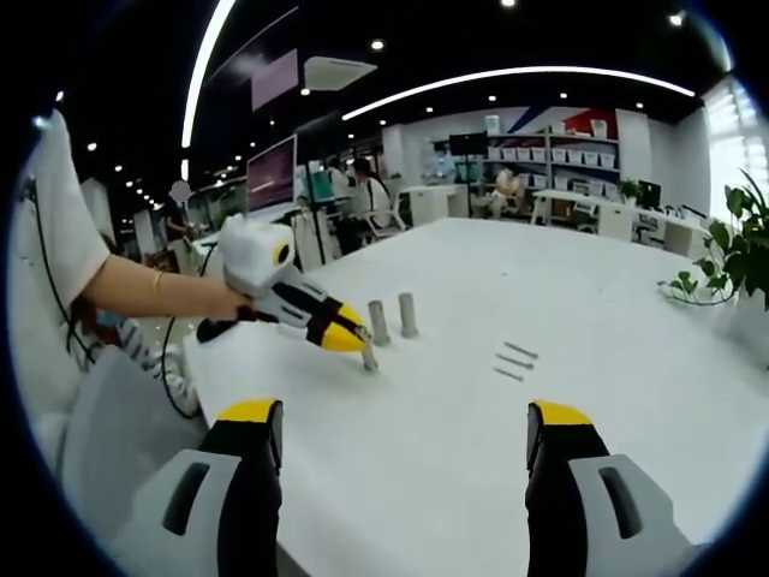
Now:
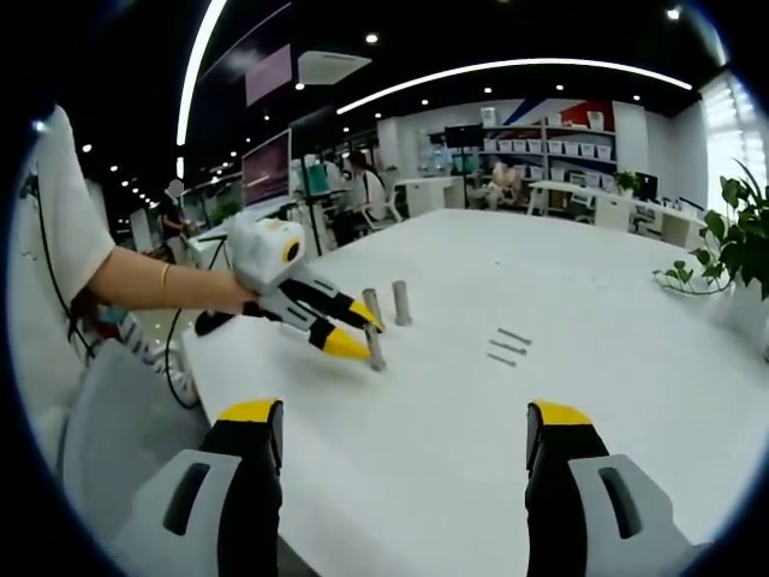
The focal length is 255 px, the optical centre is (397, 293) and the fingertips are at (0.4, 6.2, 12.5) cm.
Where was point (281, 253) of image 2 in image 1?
[272, 255]
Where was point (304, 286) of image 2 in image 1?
[295, 290]
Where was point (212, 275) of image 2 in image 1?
[204, 281]
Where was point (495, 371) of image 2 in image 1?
[500, 384]
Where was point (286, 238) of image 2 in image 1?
[276, 240]
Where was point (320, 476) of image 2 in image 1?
[318, 481]
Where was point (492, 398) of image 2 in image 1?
[498, 412]
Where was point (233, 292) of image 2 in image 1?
[226, 297]
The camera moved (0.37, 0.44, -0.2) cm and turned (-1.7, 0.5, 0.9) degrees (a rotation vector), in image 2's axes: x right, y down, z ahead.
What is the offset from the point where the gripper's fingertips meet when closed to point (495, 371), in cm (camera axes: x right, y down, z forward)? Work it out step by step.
In image 1: (500, 384)
Lens distortion: small
Without the rotation = (500, 384) rotated by (1.7, -0.5, -0.9) degrees = (498, 374)
Shift in x = 498 - 495 = 3 px, too small to triangulate
Depth by eye ≈ 26.7 cm
Right of the camera ≈ 11.1 cm
Down from the camera ≈ 8.9 cm
Offset = (right, down, depth) - fingertips = (11.1, 8.9, 26.7) - (0.4, 6.2, 12.5) = (10.7, 2.7, 14.2) cm
Would the fingertips close on that exact spot? no
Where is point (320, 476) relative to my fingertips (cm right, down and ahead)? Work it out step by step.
In image 1: (318, 481)
Lens distortion: too large to triangulate
Depth by eye ≈ 17.5 cm
Right of the camera ≈ -6.8 cm
Down from the camera ≈ 16.2 cm
Offset = (right, down, depth) - fingertips = (-6.8, 16.2, 17.5) - (0.4, 6.2, 12.5) = (-7.2, 10.0, 5.0) cm
Would the fingertips close on that exact spot? no
